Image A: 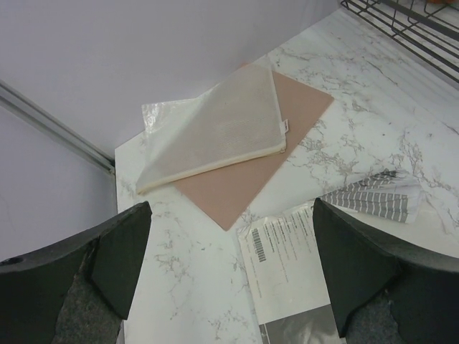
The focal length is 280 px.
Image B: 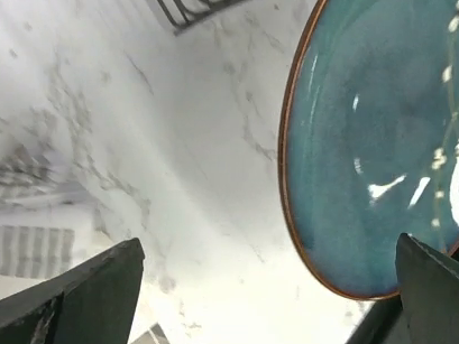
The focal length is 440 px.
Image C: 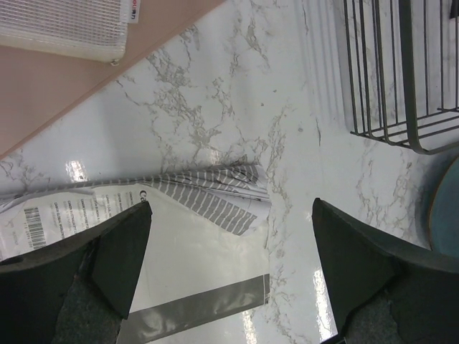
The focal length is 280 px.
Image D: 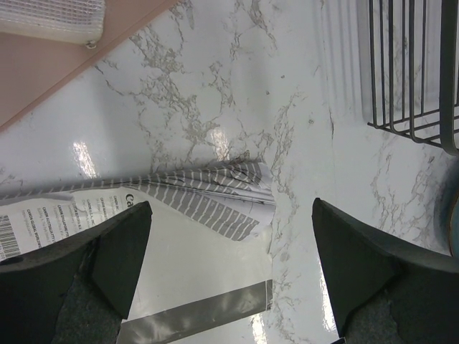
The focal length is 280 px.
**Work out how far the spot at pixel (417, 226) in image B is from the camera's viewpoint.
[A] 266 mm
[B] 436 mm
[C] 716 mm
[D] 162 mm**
[A]

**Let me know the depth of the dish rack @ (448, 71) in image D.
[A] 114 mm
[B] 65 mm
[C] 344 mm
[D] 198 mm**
[D]

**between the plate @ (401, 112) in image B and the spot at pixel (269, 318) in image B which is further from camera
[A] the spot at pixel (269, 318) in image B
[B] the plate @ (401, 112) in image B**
[A]

